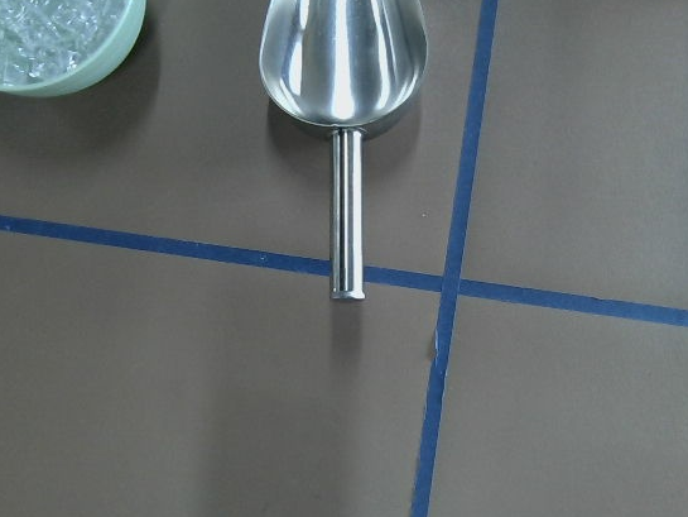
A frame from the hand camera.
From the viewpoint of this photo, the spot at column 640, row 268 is 347mm away.
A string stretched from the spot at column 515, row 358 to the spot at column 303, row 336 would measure 130mm.
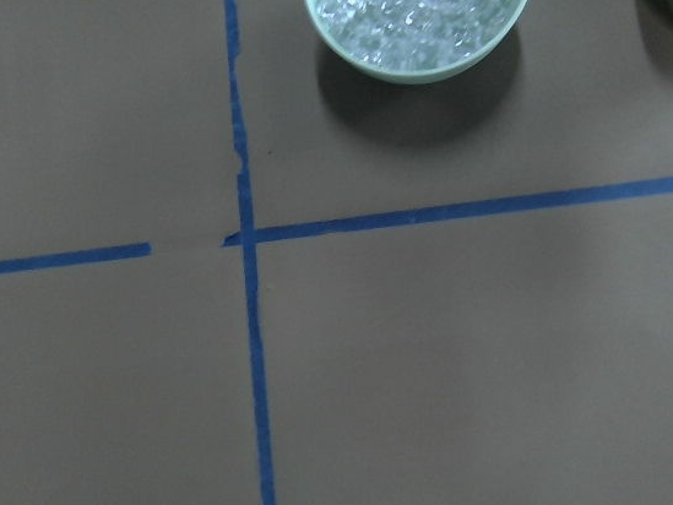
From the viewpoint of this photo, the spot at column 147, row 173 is 410mm away.
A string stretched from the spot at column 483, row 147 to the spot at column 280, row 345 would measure 187mm.
